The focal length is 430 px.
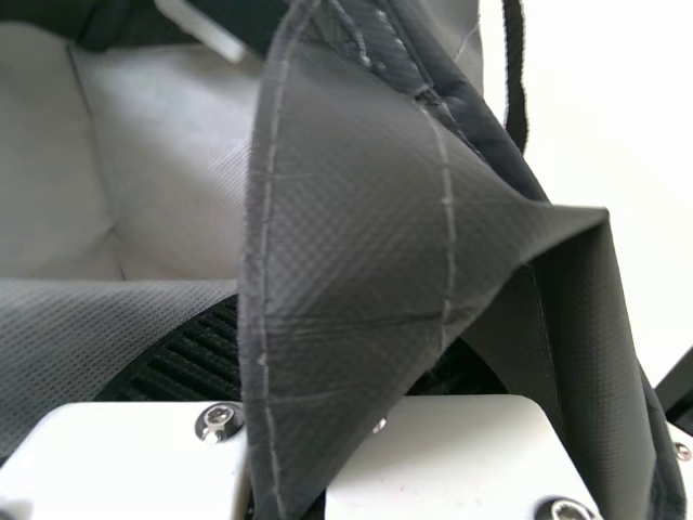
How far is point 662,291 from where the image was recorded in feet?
0.952

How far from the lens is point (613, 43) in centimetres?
24.1

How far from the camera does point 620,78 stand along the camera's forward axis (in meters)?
0.247

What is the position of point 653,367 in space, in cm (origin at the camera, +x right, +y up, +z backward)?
(23.7, -8.4, -32.6)

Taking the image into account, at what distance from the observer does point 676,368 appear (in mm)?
311

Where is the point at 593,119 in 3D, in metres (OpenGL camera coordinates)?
(0.157, 0.089, -0.268)

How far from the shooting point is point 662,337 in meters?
0.307

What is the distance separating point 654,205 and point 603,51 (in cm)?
10.0

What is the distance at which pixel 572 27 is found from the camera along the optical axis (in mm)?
251

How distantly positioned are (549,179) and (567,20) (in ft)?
0.341

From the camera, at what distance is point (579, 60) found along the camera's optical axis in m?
0.257

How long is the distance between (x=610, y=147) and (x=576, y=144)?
0.81 inches

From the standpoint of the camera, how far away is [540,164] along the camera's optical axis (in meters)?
0.308

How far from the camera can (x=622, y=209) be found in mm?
282

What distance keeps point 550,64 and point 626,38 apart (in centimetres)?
4.3

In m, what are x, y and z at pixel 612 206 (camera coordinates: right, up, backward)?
(0.180, 0.036, -0.286)
